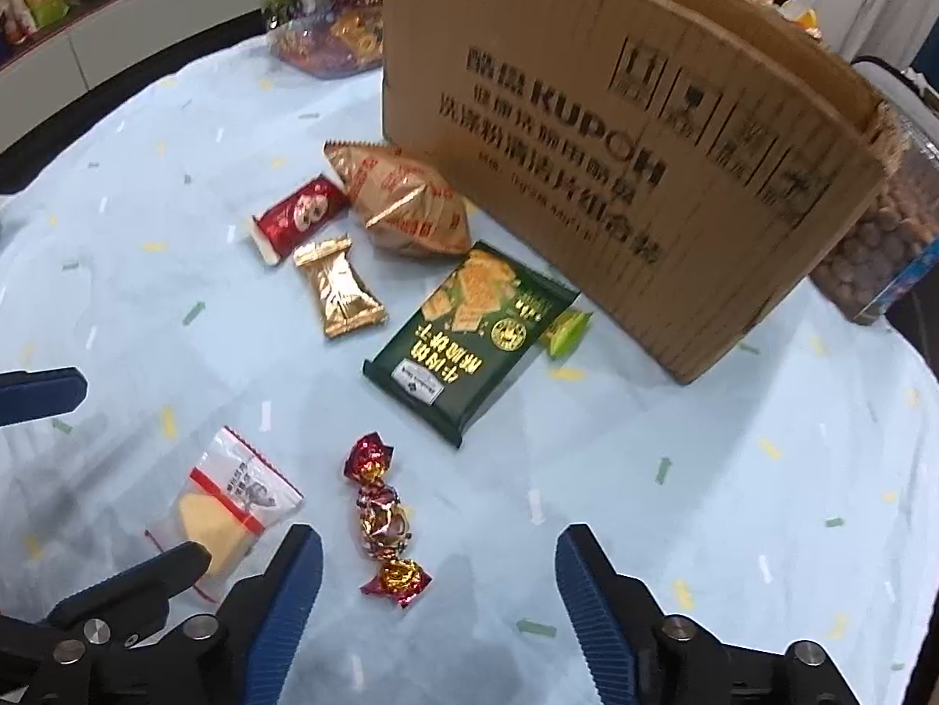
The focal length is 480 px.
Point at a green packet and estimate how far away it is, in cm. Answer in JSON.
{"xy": [494, 307], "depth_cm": 20.3}
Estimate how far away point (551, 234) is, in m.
0.223
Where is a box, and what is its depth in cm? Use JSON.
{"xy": [642, 120], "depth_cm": 14.0}
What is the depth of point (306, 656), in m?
0.158
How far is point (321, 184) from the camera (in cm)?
23.1
